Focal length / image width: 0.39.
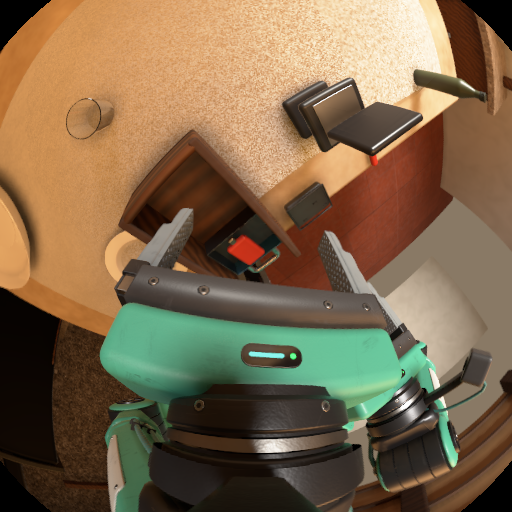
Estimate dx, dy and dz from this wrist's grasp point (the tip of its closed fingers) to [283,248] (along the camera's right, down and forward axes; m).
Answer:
(0.276, -0.053, 1.820)

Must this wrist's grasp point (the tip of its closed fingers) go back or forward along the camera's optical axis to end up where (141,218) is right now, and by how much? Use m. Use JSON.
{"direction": "forward", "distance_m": 0.187}

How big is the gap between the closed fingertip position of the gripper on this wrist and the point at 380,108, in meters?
0.329

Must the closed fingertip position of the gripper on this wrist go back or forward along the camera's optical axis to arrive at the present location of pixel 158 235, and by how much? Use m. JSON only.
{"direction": "back", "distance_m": 0.048}

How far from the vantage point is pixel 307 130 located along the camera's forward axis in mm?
387

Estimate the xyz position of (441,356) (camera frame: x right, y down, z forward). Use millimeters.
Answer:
(4972, 2694, 3111)

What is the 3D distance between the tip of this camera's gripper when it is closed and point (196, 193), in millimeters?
325

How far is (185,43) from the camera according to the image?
198mm

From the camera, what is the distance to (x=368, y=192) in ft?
5.962

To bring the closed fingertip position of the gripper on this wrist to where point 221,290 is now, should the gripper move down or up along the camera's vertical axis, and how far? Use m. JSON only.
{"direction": "down", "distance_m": 0.036}

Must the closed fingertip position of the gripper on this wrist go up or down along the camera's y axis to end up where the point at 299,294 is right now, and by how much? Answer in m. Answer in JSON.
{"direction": "down", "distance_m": 0.038}

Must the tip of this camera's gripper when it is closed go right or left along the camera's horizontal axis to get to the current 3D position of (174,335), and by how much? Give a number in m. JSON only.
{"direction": "left", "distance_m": 0.027}

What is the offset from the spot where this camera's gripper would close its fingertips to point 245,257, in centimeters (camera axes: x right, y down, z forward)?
(-2.9, 2.6, 33.8)

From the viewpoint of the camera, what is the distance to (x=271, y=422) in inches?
1.29

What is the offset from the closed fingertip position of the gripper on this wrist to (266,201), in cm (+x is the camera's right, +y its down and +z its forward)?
(2.6, -12.7, 36.5)

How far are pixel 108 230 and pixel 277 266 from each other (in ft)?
6.088

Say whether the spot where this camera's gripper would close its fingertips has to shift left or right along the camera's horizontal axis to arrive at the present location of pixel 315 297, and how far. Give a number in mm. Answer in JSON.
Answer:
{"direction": "right", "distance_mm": 22}

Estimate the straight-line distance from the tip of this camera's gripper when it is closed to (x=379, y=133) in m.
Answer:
0.239

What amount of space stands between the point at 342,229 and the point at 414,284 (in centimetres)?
459.5

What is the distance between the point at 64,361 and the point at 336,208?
3406 mm
